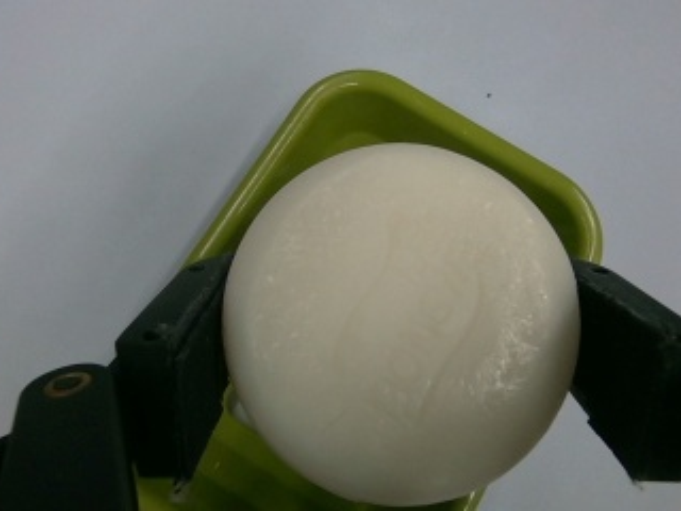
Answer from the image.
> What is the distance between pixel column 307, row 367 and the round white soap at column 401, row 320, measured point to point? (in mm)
Estimated: 17 mm.
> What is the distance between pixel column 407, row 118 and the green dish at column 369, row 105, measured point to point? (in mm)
Estimated: 12 mm.
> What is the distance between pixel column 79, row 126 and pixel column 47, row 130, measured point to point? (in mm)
Estimated: 11 mm.
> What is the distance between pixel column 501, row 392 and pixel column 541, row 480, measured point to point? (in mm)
Estimated: 99 mm.
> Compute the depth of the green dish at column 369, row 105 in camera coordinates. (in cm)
Close to 14.0 cm.
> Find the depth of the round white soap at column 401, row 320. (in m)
About 0.074 m from the camera.
